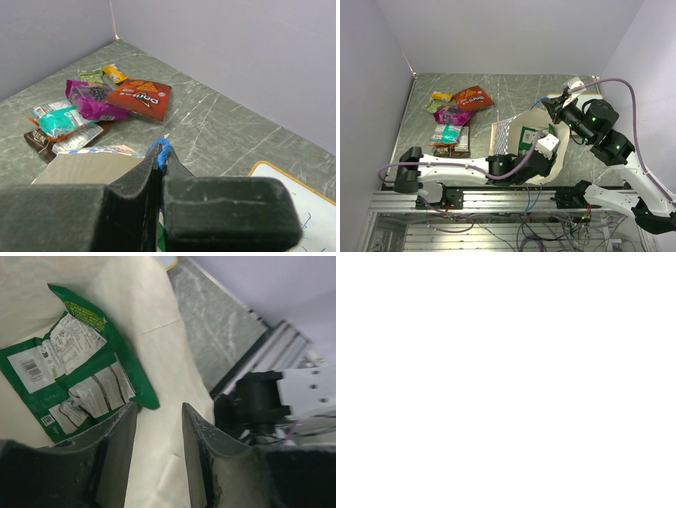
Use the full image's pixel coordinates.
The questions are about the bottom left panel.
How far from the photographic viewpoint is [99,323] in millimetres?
256

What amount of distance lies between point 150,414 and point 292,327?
45.9cm

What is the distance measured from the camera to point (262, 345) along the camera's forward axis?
48.3cm

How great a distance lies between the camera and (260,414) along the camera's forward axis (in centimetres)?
26.9

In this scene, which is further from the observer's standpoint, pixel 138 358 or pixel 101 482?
pixel 138 358

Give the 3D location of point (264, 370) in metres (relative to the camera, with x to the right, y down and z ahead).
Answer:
(0.215, -0.028, 0.455)

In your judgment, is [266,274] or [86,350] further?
[266,274]

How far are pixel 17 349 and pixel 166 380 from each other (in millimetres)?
244

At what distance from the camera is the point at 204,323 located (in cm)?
46.9

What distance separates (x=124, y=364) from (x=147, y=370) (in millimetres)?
32

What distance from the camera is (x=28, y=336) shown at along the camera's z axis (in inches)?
12.51

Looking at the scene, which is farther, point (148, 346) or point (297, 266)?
point (297, 266)

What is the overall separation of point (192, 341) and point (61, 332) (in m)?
0.255

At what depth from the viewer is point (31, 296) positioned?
24.0cm

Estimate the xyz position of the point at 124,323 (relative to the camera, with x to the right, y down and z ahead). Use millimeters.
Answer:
(-49, -68, 235)

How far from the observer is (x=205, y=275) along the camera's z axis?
1.698 feet

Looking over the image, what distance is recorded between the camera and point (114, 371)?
289 millimetres
